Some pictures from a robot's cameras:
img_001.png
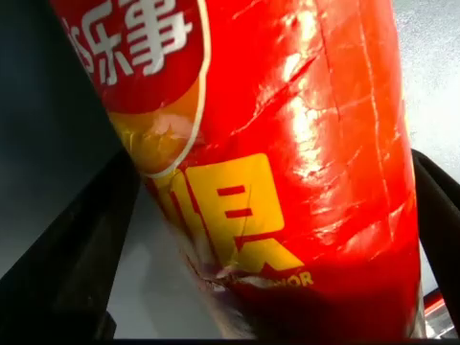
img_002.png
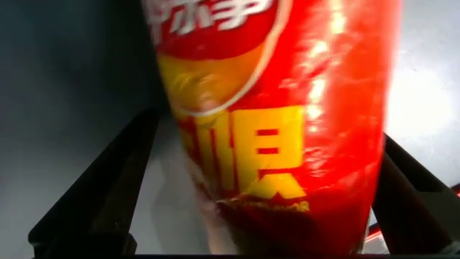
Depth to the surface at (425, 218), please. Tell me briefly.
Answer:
Depth: 2.8 inches.
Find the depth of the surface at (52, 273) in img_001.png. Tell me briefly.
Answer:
It's 3.0 inches away.
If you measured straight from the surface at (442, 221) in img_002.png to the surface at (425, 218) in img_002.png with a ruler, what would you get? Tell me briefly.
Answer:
About 0.2 inches, straight-line.
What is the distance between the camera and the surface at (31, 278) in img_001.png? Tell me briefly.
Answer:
Around 2.9 inches.
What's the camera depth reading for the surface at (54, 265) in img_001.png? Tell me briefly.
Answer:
Looks like 3.0 inches.
